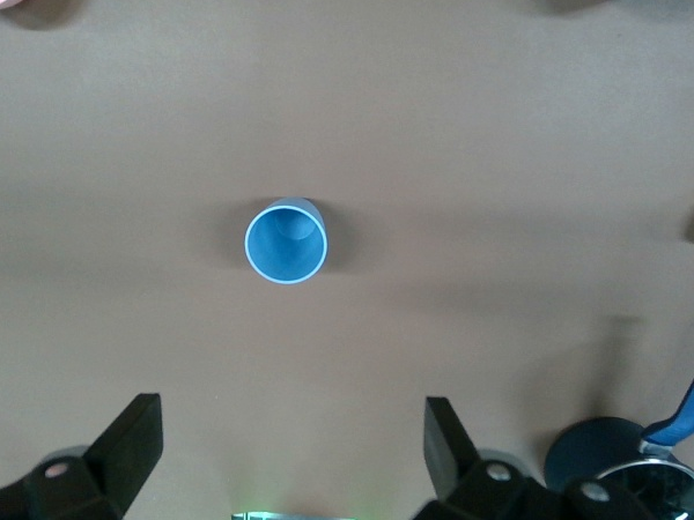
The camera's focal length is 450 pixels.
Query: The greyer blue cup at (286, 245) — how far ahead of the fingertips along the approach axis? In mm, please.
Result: 354 mm.
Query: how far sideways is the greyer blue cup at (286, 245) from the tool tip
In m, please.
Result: Left by 0.032 m.
